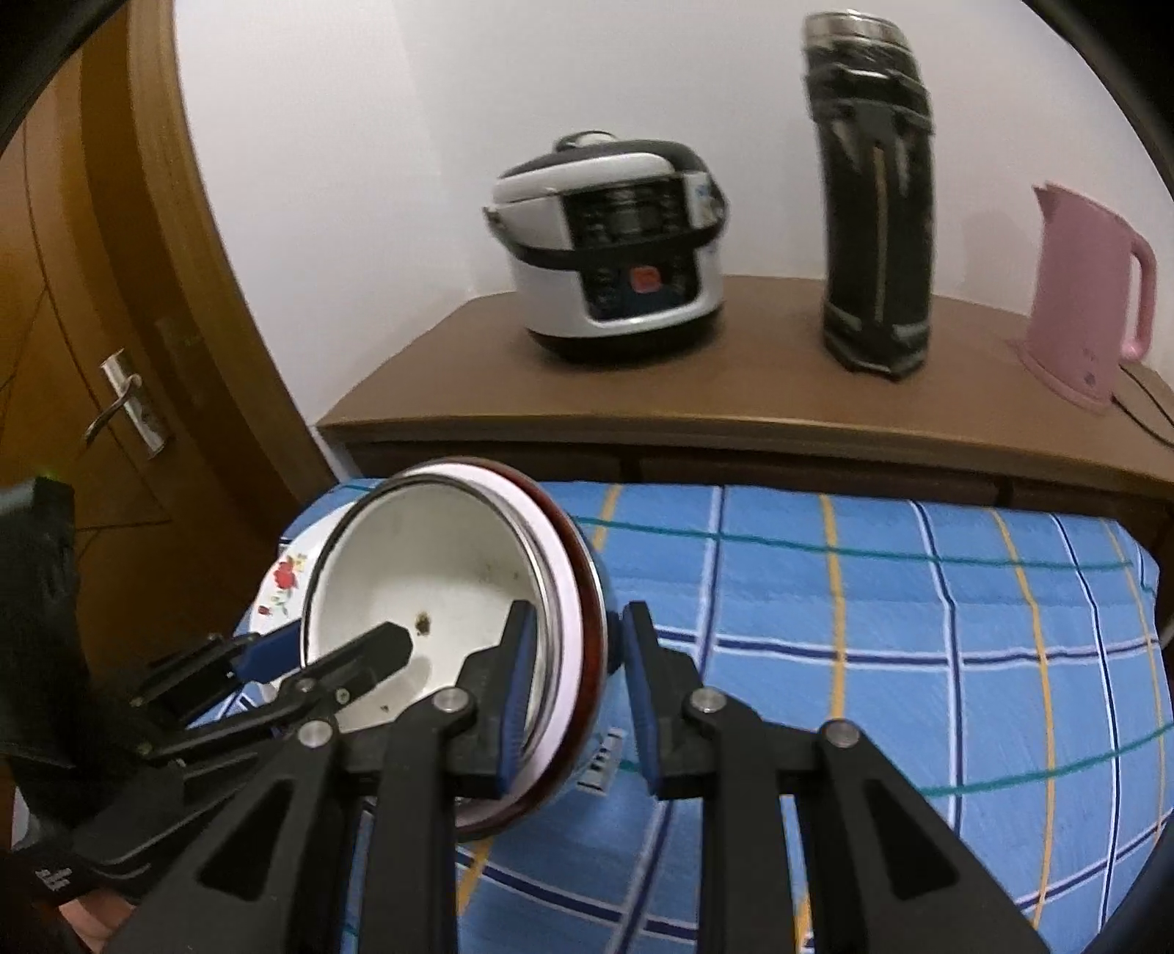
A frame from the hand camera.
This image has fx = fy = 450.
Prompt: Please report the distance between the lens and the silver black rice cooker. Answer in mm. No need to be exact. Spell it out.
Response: Three hundred fourteen millimetres

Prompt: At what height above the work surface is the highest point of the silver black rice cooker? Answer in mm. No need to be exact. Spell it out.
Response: Two hundred thirty-six millimetres

